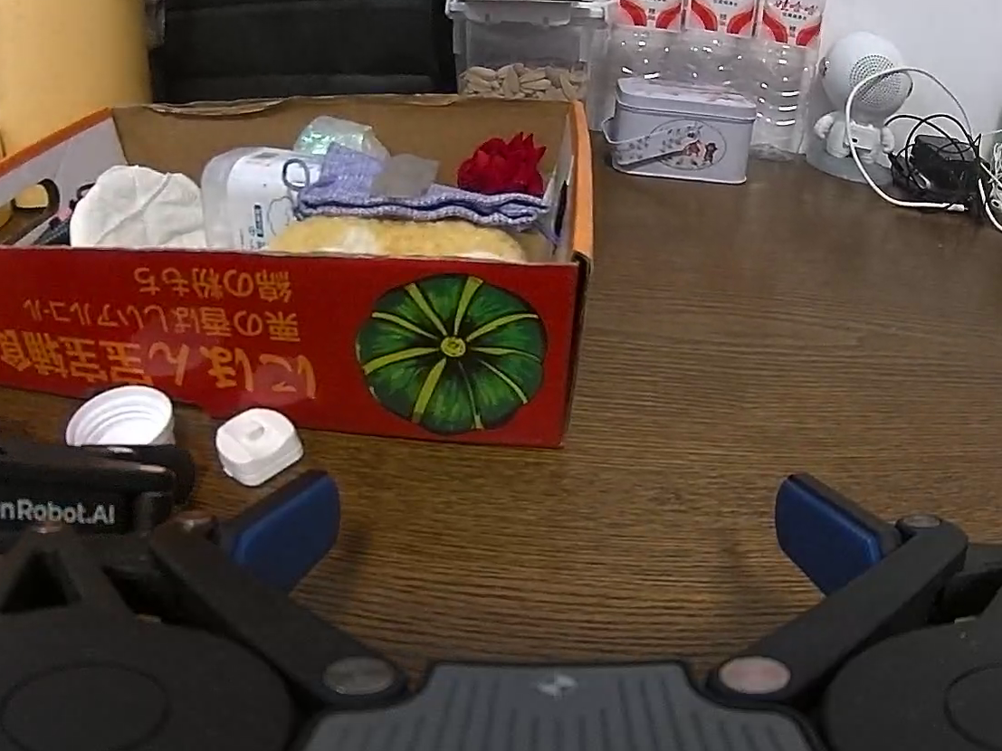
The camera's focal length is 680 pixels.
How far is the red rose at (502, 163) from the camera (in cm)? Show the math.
Physical size ~ 4.3 cm
Edges: (464, 162), (539, 165)
Size in pixels = sqrt((539 - 464)**2 + (165 - 162)**2) = 75 px
Depth = focal length * physical size / size in pixels = 680 * 4.3 / 75 = 39.0 cm
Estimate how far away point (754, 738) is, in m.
0.047
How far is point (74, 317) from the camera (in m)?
0.199
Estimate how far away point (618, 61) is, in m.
0.533
